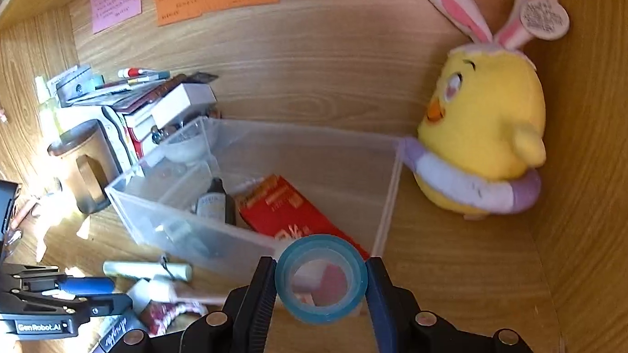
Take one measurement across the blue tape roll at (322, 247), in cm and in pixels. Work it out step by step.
Real size ≈ 3.7 cm
Edges: (311, 235), (330, 322)
Size in the image = √((330 - 311)² + (322 - 235)²) = 89 px
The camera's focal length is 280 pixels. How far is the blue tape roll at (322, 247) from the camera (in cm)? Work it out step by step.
Distance = focal length · real size / size in the image = 280 · 3.7 / 89 = 11.6 cm
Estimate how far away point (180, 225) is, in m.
0.202
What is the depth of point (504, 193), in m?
0.191
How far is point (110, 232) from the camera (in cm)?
28.5
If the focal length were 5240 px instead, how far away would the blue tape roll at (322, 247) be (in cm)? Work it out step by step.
Distance = focal length · real size / size in the image = 5240 · 3.7 / 89 = 217.8 cm
